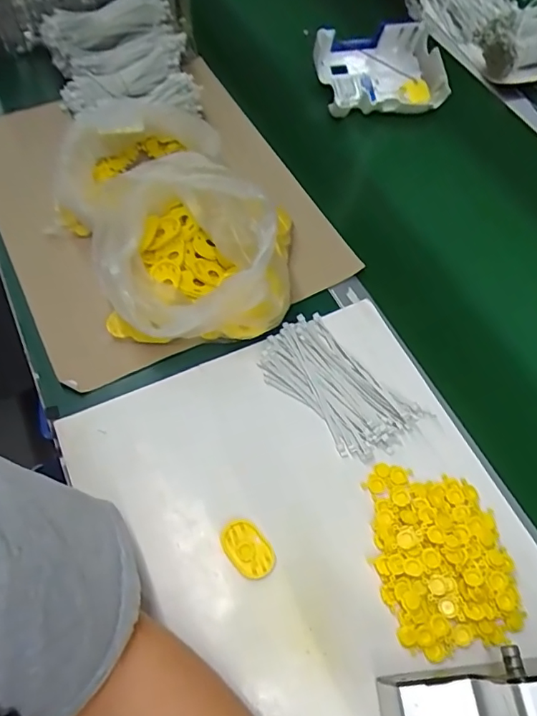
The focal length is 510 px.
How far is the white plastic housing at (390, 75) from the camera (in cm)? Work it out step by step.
Edges: (315, 69), (445, 69)
True size ~ 21.5 cm
Size in the image = 445 - 315 = 130 px
Depth = focal length * true size / size in the image = 510 * 21.5 / 130 = 84.3 cm
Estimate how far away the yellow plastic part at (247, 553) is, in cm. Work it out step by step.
Edges: (227, 523), (267, 575)
True size ~ 6.2 cm
Size in the image = sqrt((267 - 227)**2 + (575 - 523)**2) = 66 px
Depth = focal length * true size / size in the image = 510 * 6.2 / 66 = 47.9 cm
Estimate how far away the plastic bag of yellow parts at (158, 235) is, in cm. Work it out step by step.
Edges: (168, 105), (168, 343)
True size ~ 28.4 cm
Size in the image = 343 - 105 = 238 px
Depth = focal length * true size / size in the image = 510 * 28.4 / 238 = 60.9 cm
